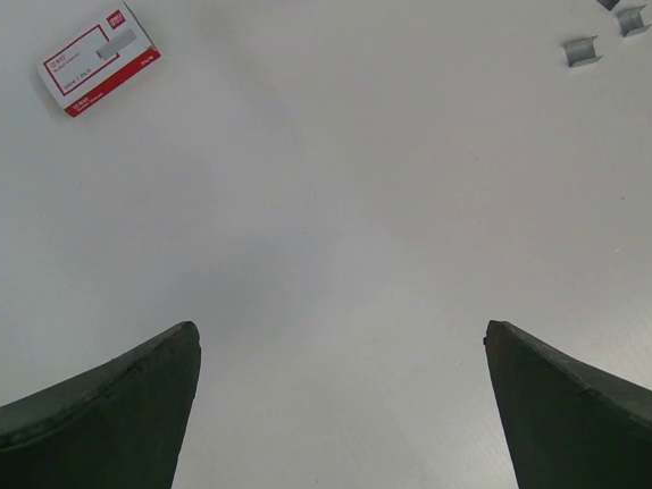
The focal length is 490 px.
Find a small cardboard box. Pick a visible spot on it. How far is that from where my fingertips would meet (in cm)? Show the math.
Where the fingertips would meet: at (342, 333), depth ≈ 14.9 cm
Small cardboard box: at (109, 51), depth ≈ 29.7 cm
Ahead = object depth − fingertip depth = 29.7 − 14.9 = 14.8 cm
Right of the fingertips ≈ -14.4 cm
Down from the fingertips ≈ -15.5 cm
Total distance = √(ahead² + right² + down²) = √(14.8² + (-14.4)² + (-15.5)²) = 25.8 cm
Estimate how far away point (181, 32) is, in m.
0.31
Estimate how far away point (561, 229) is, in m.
0.28
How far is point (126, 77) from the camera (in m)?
0.31
